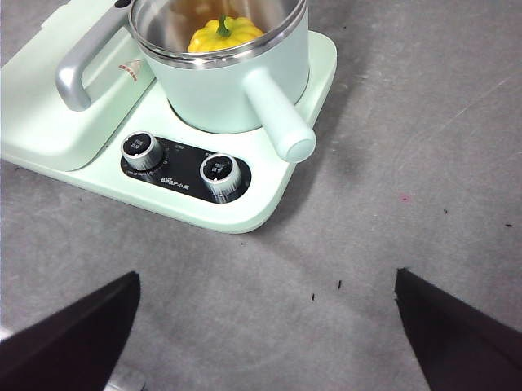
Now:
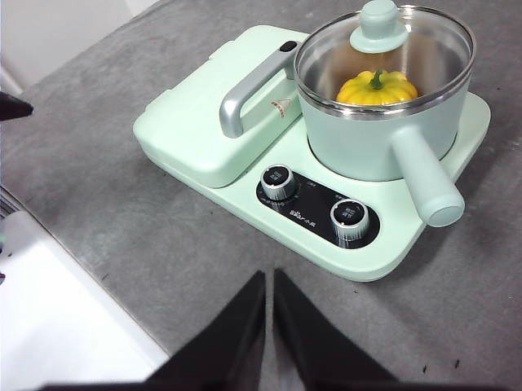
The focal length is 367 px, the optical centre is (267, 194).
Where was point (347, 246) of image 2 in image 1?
[224, 201]
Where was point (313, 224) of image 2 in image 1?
[187, 187]
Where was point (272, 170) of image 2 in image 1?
[133, 139]
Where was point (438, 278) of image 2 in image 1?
[314, 212]
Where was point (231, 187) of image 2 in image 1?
[92, 167]
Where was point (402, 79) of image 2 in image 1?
[248, 24]
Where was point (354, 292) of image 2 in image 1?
[241, 244]
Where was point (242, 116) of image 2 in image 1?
[87, 85]
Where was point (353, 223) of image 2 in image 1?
[224, 176]
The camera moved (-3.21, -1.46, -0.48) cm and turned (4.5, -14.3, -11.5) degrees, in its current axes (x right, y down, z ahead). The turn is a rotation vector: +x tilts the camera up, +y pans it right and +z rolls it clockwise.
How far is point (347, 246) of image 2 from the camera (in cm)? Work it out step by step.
In image 1: (224, 201)
Lens distortion: small
With the camera's turn undone = (224, 201) rotated by (-4.5, 14.3, 11.5) degrees = (312, 230)
Disparity in x = 312 - 347 = -35 px
Pixels from centre = 312 - 267 = 45 px
Depth = (focal length * move right - pixels from centre * move ahead) / disparity = (367 * (-3.21) - 45 * (-0.48)) / (-35) = (-1178.07 - (-21.6)) / (-35) = -1156.47 / (-35) = 33.0 cm
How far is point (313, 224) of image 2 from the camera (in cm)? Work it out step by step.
In image 1: (187, 187)
Lens distortion: small
With the camera's turn undone = (187, 187) rotated by (-4.5, 14.3, 11.5) degrees = (279, 209)
Disparity in x = 279 - 313 = -34 px
Pixels from centre = 279 - 267 = 12 px
Depth = (focal length * move right - pixels from centre * move ahead) / disparity = (367 * (-3.21) - 12 * (-0.48)) / (-34) = (-1178.07 - (-5.76)) / (-34) = -1172.31 / (-34) = 34.5 cm
